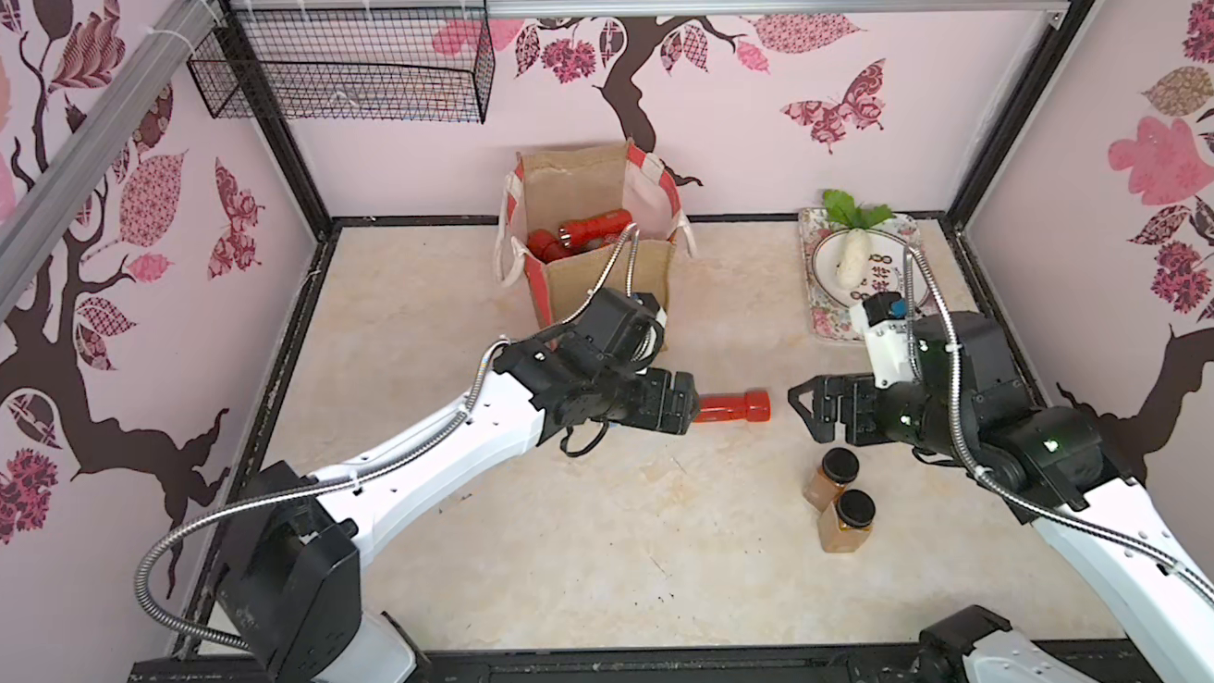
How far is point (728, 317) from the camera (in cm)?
109.2
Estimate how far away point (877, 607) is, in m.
0.82
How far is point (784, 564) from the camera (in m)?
0.85
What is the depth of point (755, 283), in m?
1.15
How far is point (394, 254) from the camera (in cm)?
118.4
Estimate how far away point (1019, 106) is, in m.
1.07
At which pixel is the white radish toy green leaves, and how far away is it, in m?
(858, 221), 1.191 m
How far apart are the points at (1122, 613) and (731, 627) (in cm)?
44.4
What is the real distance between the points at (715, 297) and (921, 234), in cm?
40.1
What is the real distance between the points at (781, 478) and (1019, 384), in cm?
44.3
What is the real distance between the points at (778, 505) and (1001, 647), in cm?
30.6
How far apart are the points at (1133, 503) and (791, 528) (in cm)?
46.5
